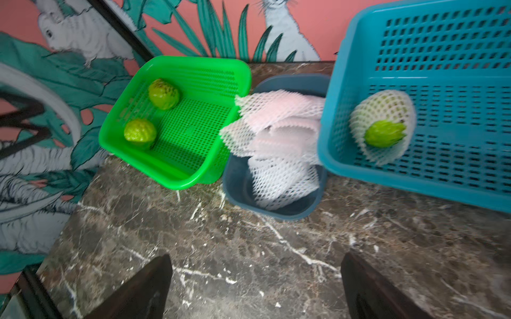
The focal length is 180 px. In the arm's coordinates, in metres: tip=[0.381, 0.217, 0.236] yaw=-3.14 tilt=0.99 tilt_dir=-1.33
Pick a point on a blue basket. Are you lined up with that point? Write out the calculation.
Blue basket: pixel (432, 49)
Spot straight below the gripper: (301, 266)
Offset right in the picture: about 0.239 m
Offset up in the picture: about 0.283 m
Picture right, in the arm's axes = (cos(yaw), sin(yaw)) = (cos(-3.14), sin(-3.14)) = (-1.000, -0.002)
Picture up, in the arm's axes = (-sin(yaw), cos(yaw)) = (0.002, -1.000)
Move = offset right * picture right + offset up * picture up = 0.239 * (-1.000, -0.002) + 0.283 * (0.002, -1.000) = (-0.238, -0.283) m
Goal = tip + move = (0.381, 0.217) + (-0.238, -0.283) = (0.143, -0.066) m
Length of the move = sqrt((-0.238)^2 + (-0.283)^2) = 0.370 m
Lined up (within 0.02 m)? 0.370 >= 0.02, so no
